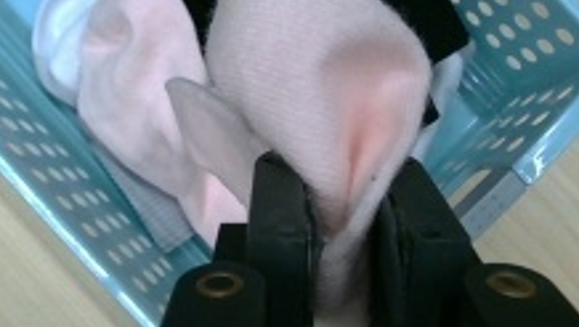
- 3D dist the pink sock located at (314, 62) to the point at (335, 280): 36 mm.
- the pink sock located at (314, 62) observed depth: 93 mm.
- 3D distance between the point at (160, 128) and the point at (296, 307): 192 mm.
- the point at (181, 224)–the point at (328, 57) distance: 210 mm.
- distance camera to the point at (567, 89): 240 mm.
